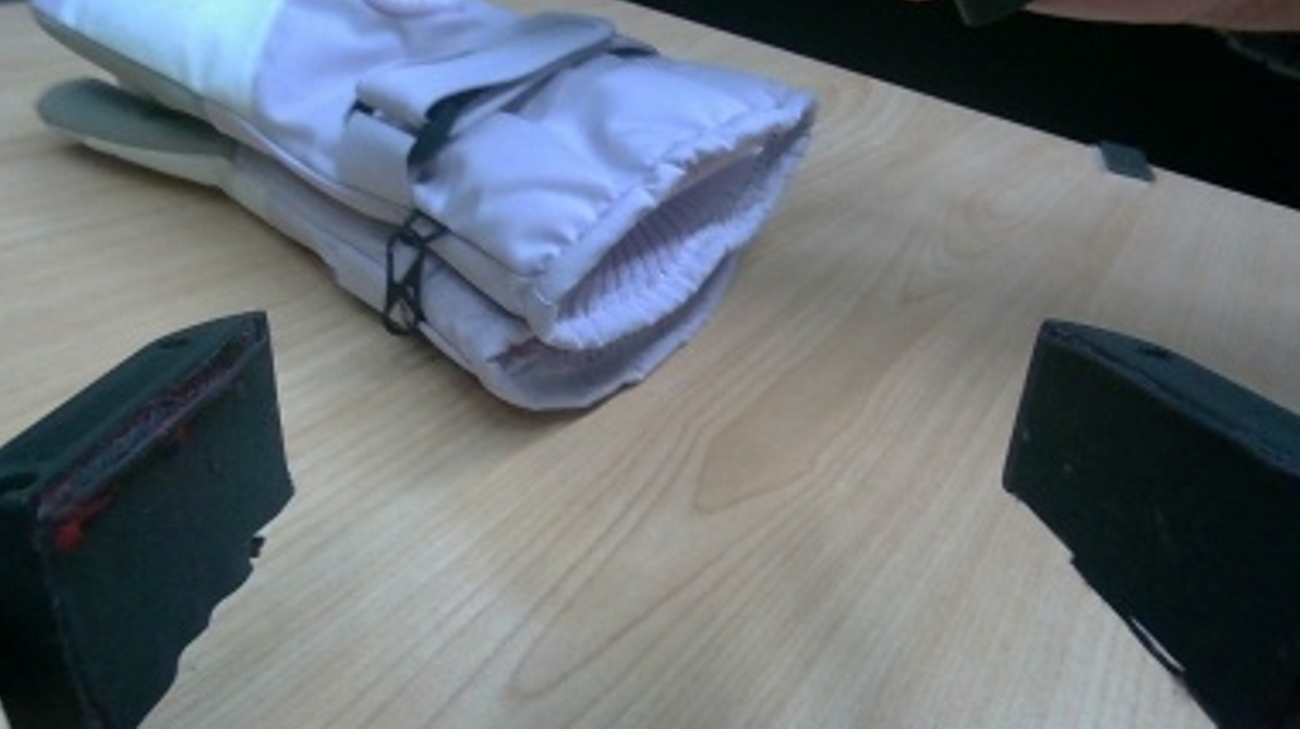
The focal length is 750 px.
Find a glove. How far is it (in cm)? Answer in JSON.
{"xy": [521, 172], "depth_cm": 16.5}
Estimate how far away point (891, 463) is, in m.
0.19
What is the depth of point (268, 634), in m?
0.13
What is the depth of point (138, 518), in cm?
6.3
